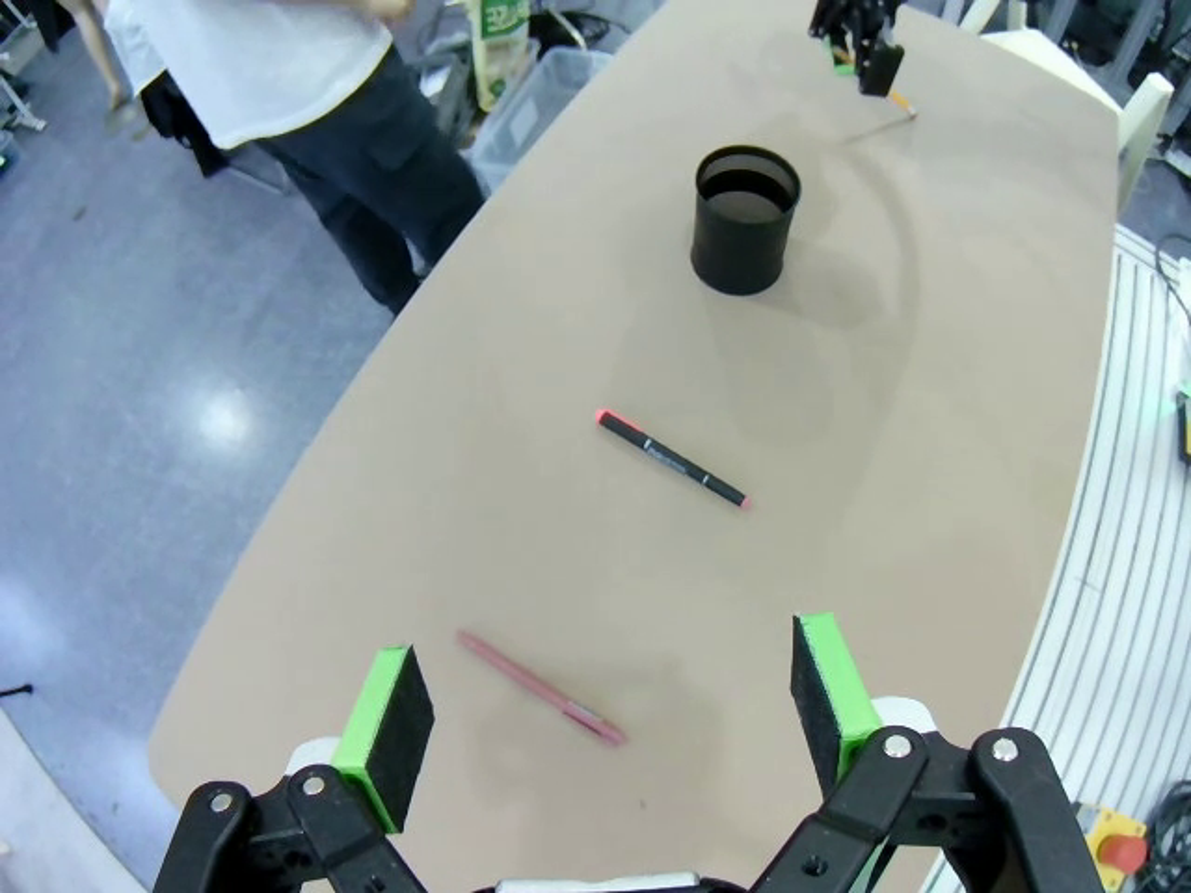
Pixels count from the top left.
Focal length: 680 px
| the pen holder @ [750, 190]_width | 72mm. |
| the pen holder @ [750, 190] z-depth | 520mm. |
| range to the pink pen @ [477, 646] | 480mm. |
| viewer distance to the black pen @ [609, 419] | 525mm. |
